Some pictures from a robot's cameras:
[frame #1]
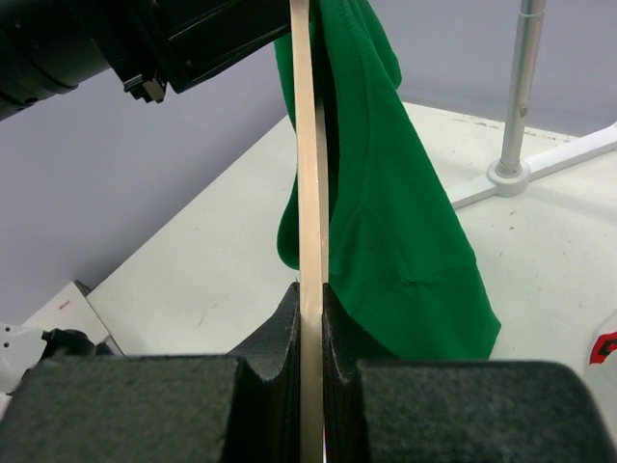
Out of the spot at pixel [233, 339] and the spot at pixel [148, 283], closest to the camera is the spot at pixel [233, 339].
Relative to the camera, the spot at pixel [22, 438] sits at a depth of 3 cm.
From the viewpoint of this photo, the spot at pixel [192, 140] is 80 cm away.
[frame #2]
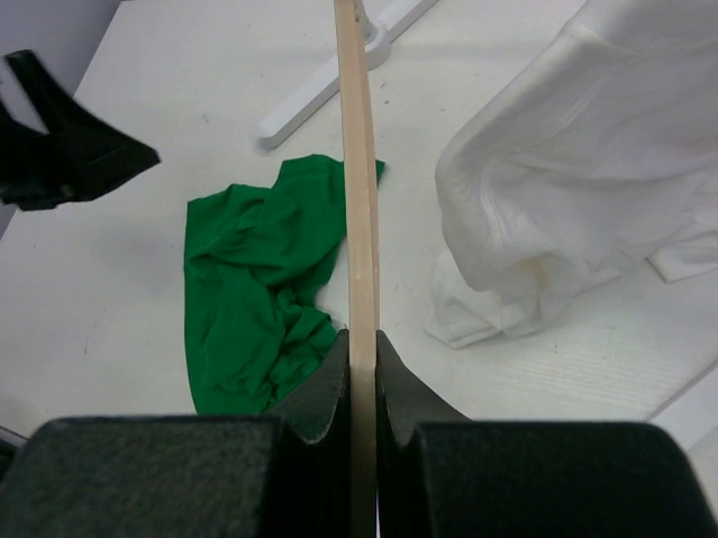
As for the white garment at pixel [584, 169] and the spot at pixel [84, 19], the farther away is the spot at pixel [84, 19].
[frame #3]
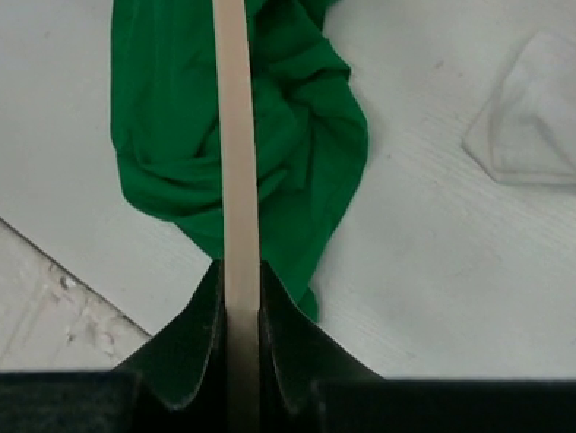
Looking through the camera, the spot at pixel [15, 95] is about 45 cm away.
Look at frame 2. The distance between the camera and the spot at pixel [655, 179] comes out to 30 cm.
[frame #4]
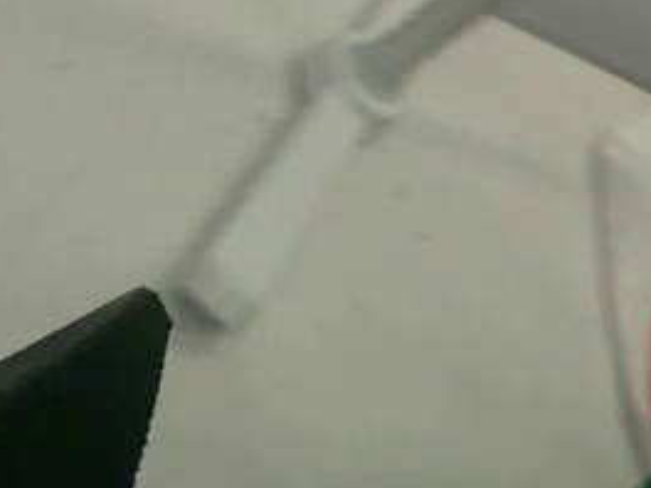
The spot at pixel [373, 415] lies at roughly 44 cm from the camera.
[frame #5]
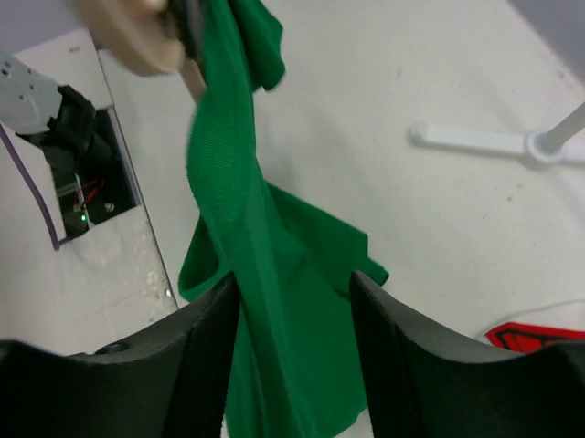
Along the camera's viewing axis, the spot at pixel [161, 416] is 6 cm out.
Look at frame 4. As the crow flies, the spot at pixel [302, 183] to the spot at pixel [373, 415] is 11 cm.
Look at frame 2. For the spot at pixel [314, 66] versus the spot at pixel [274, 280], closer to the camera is the spot at pixel [274, 280].
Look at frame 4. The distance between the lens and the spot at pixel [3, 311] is 36 cm.
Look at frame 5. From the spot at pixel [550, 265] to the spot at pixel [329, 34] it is 51 cm.
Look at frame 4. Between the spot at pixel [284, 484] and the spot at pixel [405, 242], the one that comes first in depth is the spot at pixel [284, 484].
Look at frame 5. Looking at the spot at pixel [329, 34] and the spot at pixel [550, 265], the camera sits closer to the spot at pixel [550, 265].
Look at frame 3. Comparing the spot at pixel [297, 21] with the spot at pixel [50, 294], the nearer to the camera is the spot at pixel [297, 21].
